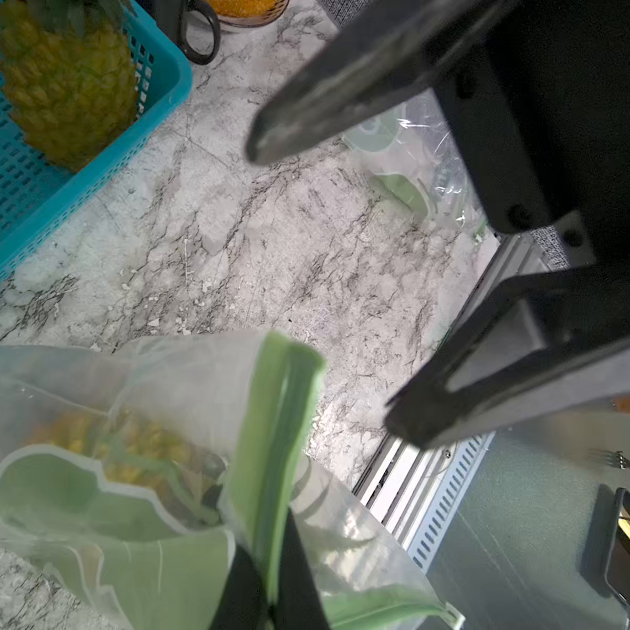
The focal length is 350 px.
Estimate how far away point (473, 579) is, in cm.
46.9
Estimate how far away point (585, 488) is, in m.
0.587
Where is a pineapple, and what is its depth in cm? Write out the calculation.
Position in the image: (64, 62)
Opposite edges: (2, 90), (134, 74)
Apparent size = sqrt((134 - 2)**2 + (90 - 74)**2) = 133 px
True size ~ 10.6 cm
Depth = focal length * true size / apparent size = 350 * 10.6 / 133 = 27.9 cm
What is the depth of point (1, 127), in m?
0.355
